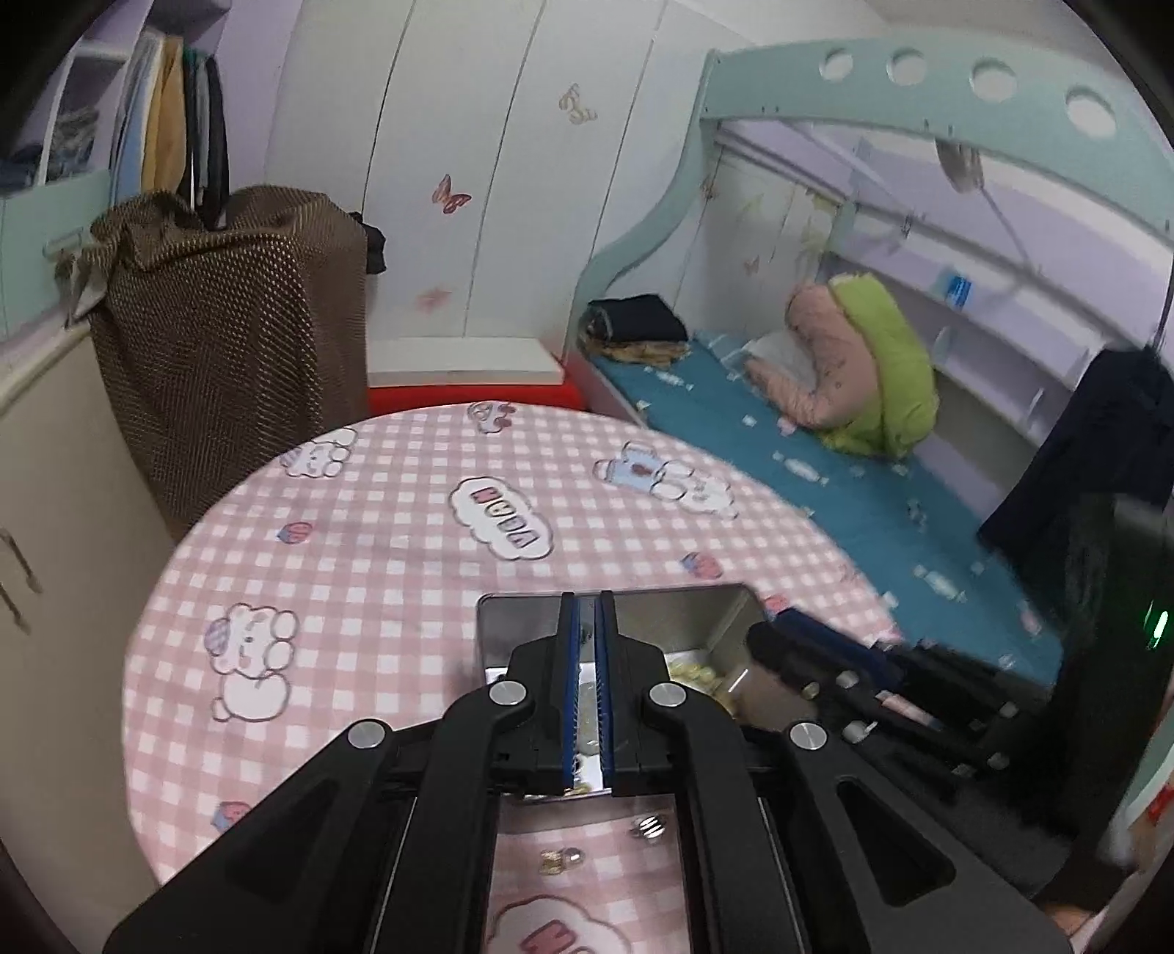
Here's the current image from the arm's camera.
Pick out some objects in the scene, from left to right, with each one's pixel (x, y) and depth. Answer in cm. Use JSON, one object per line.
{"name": "folded dark clothing", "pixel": [646, 317], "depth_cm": 144.7}
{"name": "metal tray", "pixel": [701, 632], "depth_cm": 25.5}
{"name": "pink pillow", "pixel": [846, 372], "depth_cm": 124.7}
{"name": "teal bed sheet", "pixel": [913, 539], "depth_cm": 100.1}

